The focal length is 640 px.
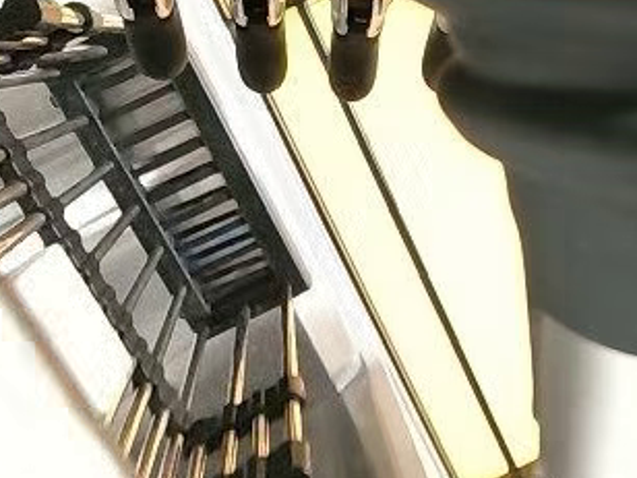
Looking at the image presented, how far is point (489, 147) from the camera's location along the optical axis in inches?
2.55

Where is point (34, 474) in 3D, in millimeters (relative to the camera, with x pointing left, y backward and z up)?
(34, -79, -28)

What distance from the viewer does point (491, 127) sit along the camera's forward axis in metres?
0.064

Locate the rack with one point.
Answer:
(158, 178)

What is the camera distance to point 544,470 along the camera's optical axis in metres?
0.087

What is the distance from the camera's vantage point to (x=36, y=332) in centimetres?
8.6

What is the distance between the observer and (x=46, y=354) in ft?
0.282

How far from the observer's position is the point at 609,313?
2.62 inches

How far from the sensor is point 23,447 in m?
0.079

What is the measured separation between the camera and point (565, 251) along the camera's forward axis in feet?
0.218

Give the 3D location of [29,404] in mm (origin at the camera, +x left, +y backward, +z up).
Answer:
(36, -81, -20)
